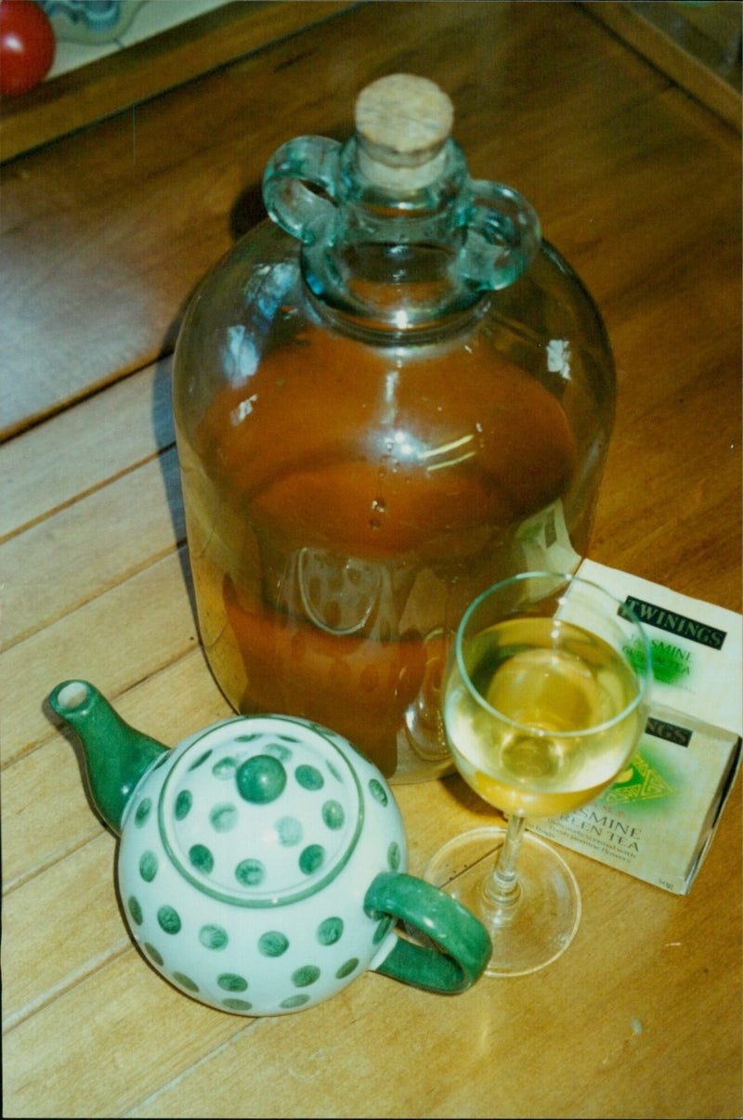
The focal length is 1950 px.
* **the teapot lid at (264, 810) width, estimated:** 3 in
* **est. distance the white teapot at (265, 863) to the cork stopper at (402, 131):** 10 in
* **the wine glass at (536, 748) measured width:** 3 in
* **the glass demijohn jug at (381, 423) physical width:** 7 in
* **estimated depth of the cork stopper at (402, 131):** 26 in
